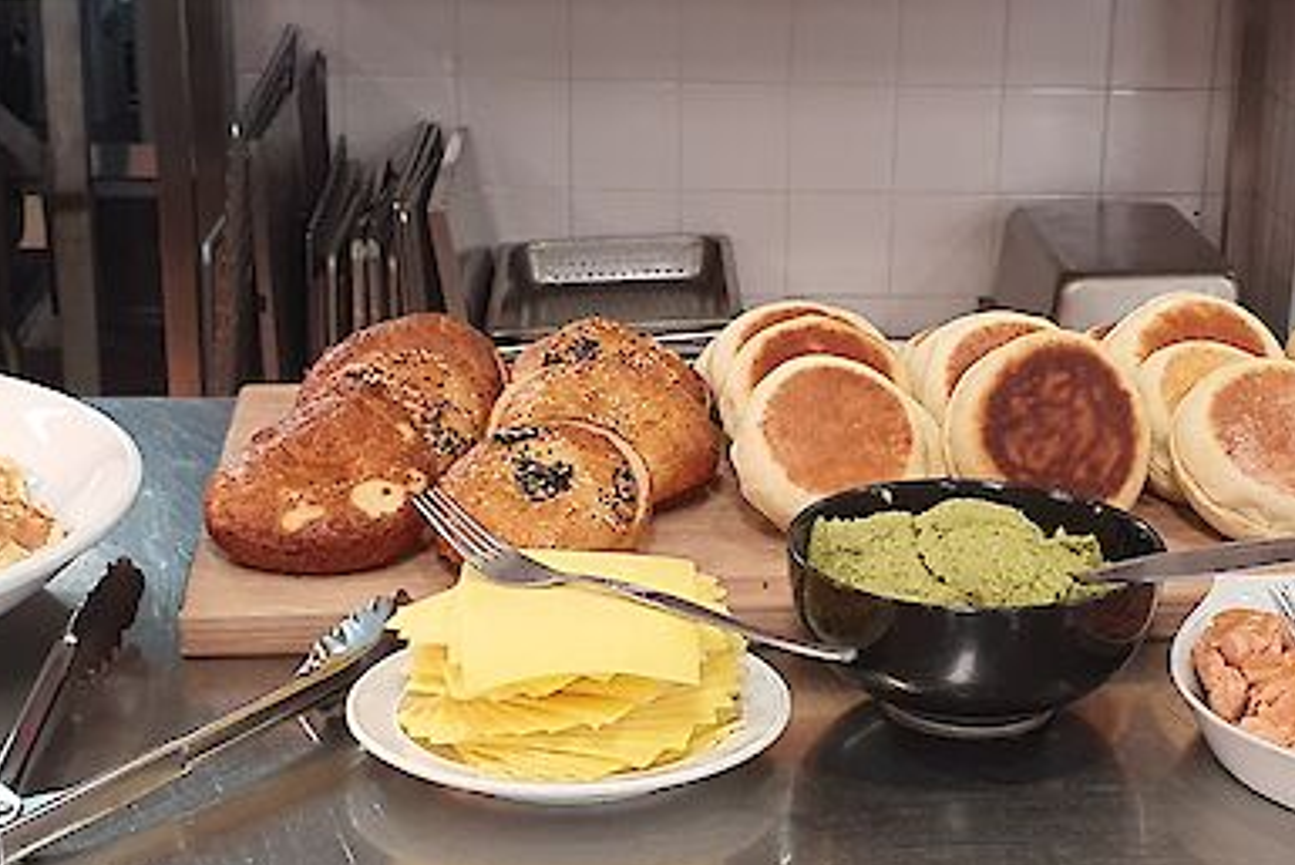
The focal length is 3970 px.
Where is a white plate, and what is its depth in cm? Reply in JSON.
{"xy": [563, 792], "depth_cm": 171.0}
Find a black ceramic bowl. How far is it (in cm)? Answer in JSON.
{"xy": [980, 641], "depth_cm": 175.8}
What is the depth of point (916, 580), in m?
1.809
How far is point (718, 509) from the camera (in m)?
2.040
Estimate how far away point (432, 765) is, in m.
1.720
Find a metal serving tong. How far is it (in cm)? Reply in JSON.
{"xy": [159, 765], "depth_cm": 172.3}
